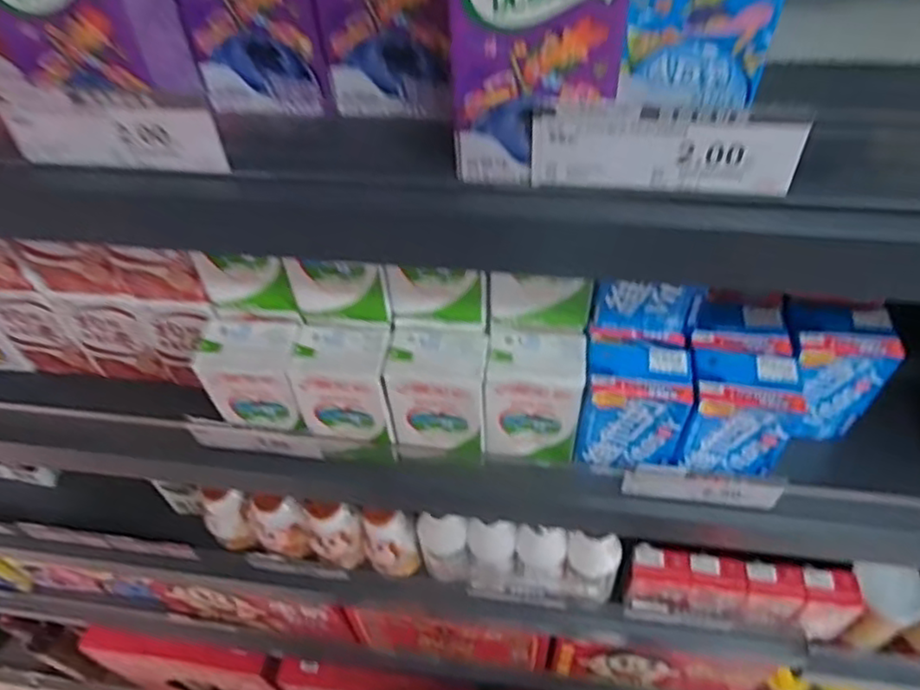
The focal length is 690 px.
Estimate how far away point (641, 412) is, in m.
0.443
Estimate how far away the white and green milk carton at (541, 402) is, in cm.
48.2
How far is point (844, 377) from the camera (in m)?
0.464
